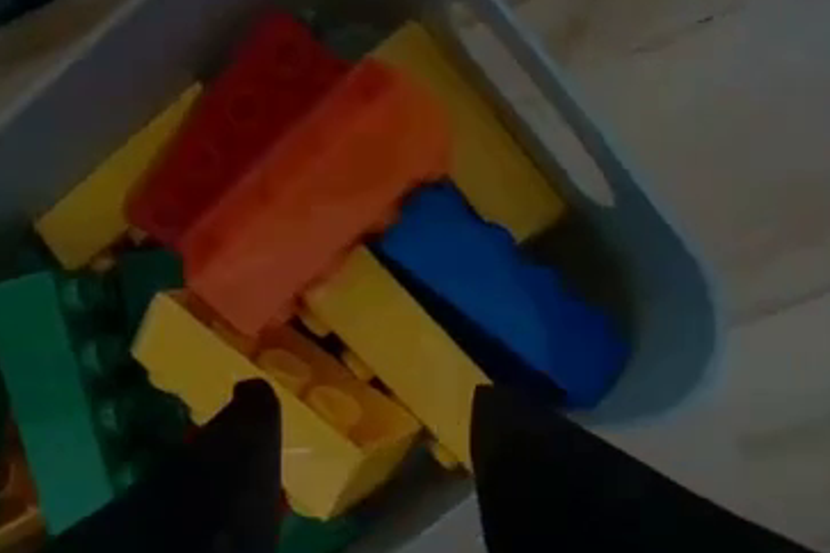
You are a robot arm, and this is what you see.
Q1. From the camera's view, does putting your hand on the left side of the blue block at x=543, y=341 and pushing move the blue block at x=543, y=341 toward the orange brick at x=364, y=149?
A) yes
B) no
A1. B) no

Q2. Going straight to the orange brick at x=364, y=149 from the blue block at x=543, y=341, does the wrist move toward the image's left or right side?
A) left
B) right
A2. A) left

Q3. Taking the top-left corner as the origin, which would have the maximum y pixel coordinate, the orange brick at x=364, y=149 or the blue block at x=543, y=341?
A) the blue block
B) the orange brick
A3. A) the blue block

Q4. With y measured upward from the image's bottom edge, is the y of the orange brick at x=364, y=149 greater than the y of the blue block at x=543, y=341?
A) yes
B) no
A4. A) yes

